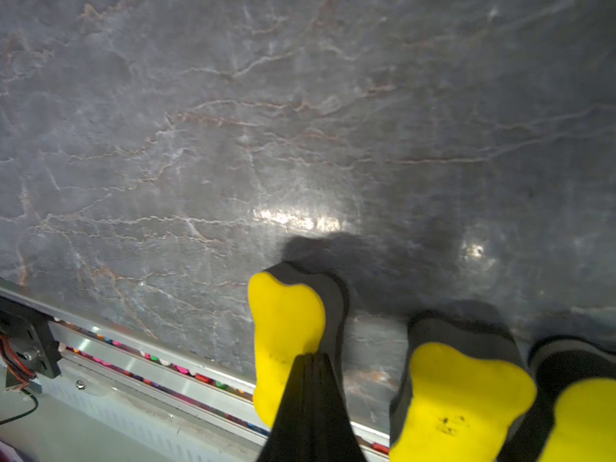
Tell me whether pixel (x=354, y=313) is closer to the camera than pixel (x=319, y=146). (yes/no)
No.
Tell me how far it is between pixel (x=241, y=144) and pixel (x=354, y=313). Answer in inches. Answer in a sentence.
The Euclidean distance from pixel (x=241, y=144) to pixel (x=354, y=313) measures 3.4in.
Q: distance between pixel (x=470, y=237) and pixel (x=478, y=115)? Answer in inches. Answer in a sentence.
The distance separating pixel (x=470, y=237) and pixel (x=478, y=115) is roughly 1.5in.
10in — is pixel (x=235, y=108) closer than that to the camera? (yes/no)
Yes.
Say the depth of pixel (x=478, y=115). Answer in inches. Answer in a sentence.
The depth of pixel (x=478, y=115) is 3.1in.
Camera distance of pixel (x=324, y=112)? Answer in inches. Answer in a sentence.
The camera is separated from pixel (x=324, y=112) by 3.7in.
how far away is pixel (x=470, y=237) from the camera in this shot
Answer in inches. Answer in a sentence.
In this image, the depth of pixel (x=470, y=237) is roughly 3.6in.
Estimate how far from the lens pixel (x=241, y=144) is. Answer in inches. Answer in a sentence.
The range from the camera to pixel (x=241, y=144) is 4.2in.
